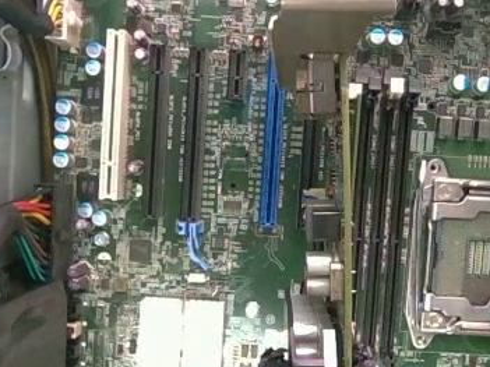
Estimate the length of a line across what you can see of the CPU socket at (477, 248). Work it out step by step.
Physical size: about 8.2 cm
Opposite edges: (471, 334), (483, 182)
Apparent size = sqrt((483 - 471)^2 + (334 - 182)^2) = 152 px
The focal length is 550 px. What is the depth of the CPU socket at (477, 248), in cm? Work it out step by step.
Depth = focal length * physical size / apparent size = 550 * 8.2 / 152 = 29.7 cm
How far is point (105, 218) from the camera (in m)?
0.29
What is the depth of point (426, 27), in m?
0.29
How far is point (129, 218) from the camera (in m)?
0.29
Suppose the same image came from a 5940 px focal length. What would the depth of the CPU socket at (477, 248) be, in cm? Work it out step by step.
Depth = focal length * physical size / apparent size = 5940 * 8.2 / 152 = 320.4 cm
